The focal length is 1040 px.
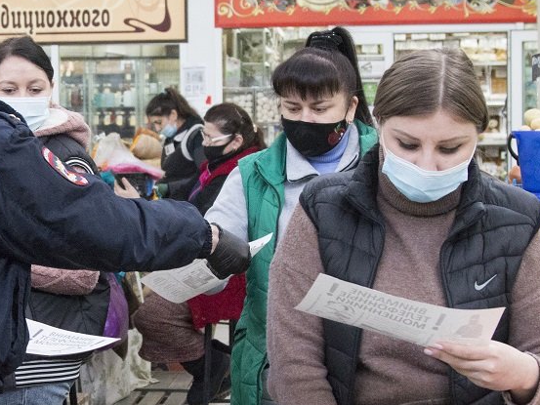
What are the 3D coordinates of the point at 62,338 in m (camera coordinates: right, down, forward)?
(-0.59, 0.38, 2.91)

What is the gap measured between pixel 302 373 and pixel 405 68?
2.18ft

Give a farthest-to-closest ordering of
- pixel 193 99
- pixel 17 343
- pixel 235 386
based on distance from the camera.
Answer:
pixel 193 99 > pixel 235 386 > pixel 17 343

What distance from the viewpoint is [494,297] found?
84.8 inches

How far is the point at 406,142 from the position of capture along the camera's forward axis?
218 centimetres

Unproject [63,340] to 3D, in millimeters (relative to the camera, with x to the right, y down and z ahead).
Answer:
(-579, 387, 2898)

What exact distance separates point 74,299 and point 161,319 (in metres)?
2.73

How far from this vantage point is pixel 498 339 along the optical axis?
2196 millimetres

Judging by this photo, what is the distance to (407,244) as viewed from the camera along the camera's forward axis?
2194 millimetres

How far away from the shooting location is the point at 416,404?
2.13 m

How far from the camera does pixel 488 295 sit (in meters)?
2.14

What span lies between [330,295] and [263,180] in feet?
3.83

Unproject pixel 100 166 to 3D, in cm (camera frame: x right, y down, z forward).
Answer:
(-119, -25, 731)

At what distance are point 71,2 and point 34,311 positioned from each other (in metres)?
7.37

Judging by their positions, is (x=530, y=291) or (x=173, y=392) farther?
(x=173, y=392)

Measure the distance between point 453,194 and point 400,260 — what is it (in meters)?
0.18

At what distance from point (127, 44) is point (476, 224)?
8.24 metres

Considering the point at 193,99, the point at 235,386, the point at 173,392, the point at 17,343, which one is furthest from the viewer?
the point at 193,99

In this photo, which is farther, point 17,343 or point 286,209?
point 286,209

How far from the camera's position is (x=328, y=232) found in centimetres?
222

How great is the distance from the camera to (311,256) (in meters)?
2.23

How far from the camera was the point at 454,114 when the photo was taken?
216 centimetres

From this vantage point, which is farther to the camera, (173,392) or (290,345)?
(173,392)
